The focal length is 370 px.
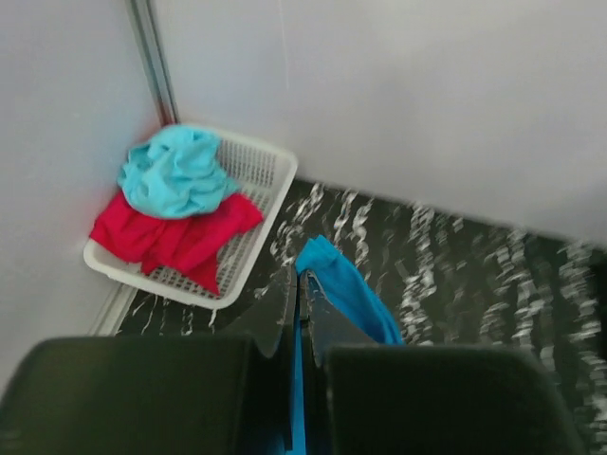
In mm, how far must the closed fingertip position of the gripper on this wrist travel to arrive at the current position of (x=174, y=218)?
495

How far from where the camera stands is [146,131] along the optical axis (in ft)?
2.240

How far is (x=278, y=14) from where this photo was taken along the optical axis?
53.6cm

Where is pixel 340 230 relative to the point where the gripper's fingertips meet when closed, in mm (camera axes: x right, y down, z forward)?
(75, -20, 621)

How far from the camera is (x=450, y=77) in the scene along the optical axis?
1.855 feet

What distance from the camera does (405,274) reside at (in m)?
0.731

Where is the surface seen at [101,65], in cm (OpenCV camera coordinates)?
(-28.6, -23.3, 51.6)

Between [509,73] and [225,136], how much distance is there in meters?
0.500

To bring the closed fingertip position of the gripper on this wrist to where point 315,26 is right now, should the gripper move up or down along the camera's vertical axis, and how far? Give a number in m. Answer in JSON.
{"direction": "up", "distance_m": 0.321}

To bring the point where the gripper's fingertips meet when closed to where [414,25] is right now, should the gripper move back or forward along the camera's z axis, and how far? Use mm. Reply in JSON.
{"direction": "forward", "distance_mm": 361}

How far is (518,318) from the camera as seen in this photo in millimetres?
706

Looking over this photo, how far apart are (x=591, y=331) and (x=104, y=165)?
3.044ft

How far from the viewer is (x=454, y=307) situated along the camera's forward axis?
2.310ft

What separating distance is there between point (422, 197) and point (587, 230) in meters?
0.359

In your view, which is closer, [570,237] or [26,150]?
[26,150]

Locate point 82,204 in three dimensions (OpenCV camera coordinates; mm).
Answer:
(-334, -40, 549)

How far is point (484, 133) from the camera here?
0.637m

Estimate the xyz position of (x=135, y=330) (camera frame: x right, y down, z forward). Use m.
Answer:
(-0.287, 0.168, 0.620)

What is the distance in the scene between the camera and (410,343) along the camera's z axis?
2.159 ft

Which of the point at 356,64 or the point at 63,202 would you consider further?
the point at 356,64

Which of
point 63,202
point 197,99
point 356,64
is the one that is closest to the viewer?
point 63,202

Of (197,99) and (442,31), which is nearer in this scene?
(442,31)

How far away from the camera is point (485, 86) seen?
566 millimetres

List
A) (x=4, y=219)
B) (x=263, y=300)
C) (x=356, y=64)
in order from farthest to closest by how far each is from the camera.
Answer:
(x=356, y=64), (x=4, y=219), (x=263, y=300)

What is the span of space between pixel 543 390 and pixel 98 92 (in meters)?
0.622

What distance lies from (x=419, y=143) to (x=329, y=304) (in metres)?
0.643

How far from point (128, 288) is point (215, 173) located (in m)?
0.260
